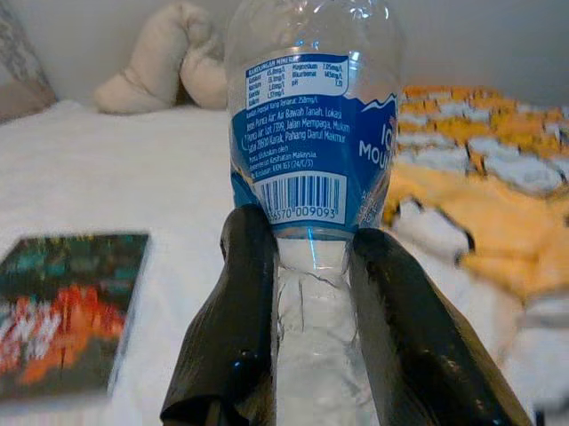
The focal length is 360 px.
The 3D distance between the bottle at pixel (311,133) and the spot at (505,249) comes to 0.32 m.
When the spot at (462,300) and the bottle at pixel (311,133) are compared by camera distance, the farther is the spot at (462,300).
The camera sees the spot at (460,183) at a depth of 0.47 m.
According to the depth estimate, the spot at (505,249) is 0.34 m from the camera.
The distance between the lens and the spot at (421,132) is 0.77 m.
